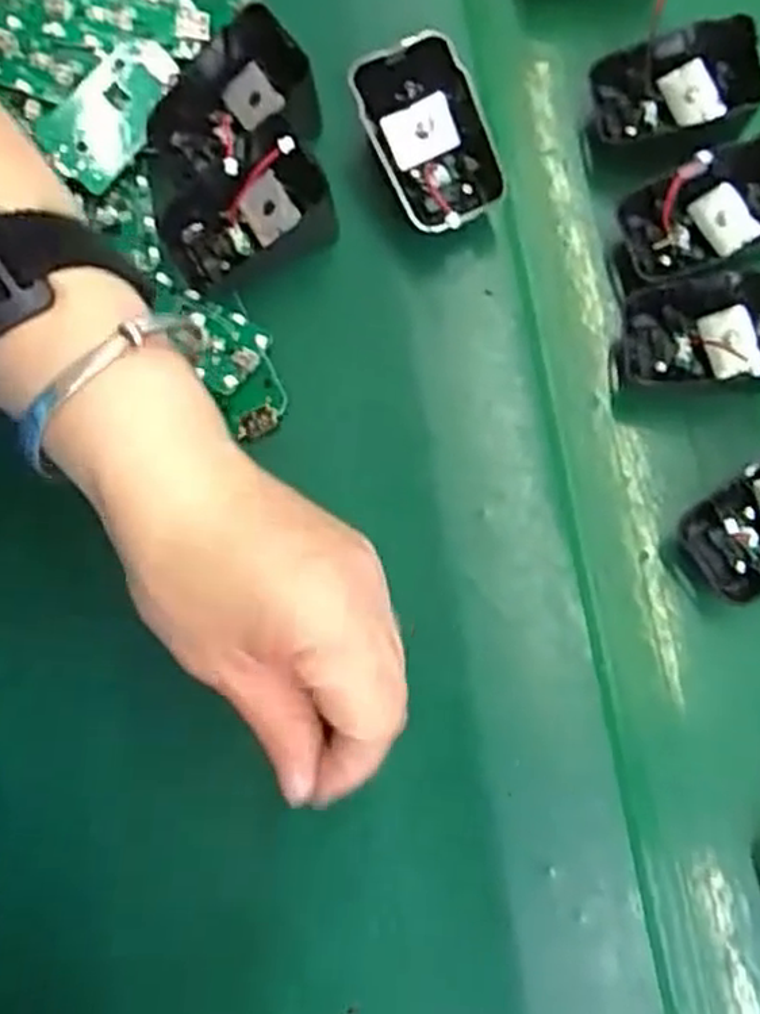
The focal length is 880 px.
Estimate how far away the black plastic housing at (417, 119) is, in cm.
35.9
